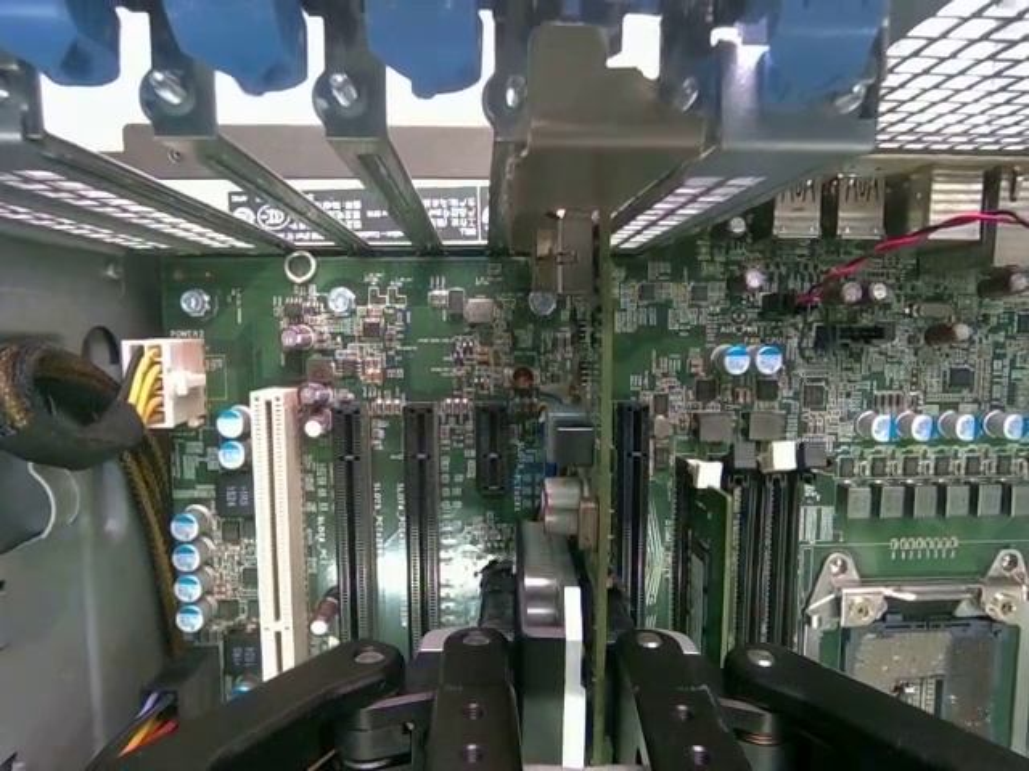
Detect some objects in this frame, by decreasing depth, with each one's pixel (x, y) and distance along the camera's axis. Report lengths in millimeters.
- cylindrical capacitor: [1000, 424]; 189 mm
- black expansion slot: [422, 495]; 187 mm
- black expansion slot: [354, 519]; 186 mm
- cylindrical capacitor: [955, 426]; 186 mm
- cylindrical capacitor: [910, 424]; 185 mm
- cylindrical capacitor: [878, 428]; 184 mm
- black expansion slot: [491, 420]; 184 mm
- cylindrical capacitor: [732, 360]; 181 mm
- cylindrical capacitor: [769, 360]; 181 mm
- cylindrical capacitor: [1015, 283]; 181 mm
- black expansion slot: [631, 420]; 180 mm
- cylindrical capacitor: [957, 331]; 180 mm
- cylindrical capacitor: [190, 619]; 180 mm
- cylindrical capacitor: [190, 587]; 179 mm
- cylindrical capacitor: [233, 455]; 179 mm
- cylindrical capacitor: [192, 522]; 178 mm
- cylindrical capacitor: [188, 558]; 178 mm
- white PCI slot: [274, 413]; 172 mm
- blue plastic clip: [261, 44]; 65 mm
- blue plastic clip: [69, 42]; 64 mm

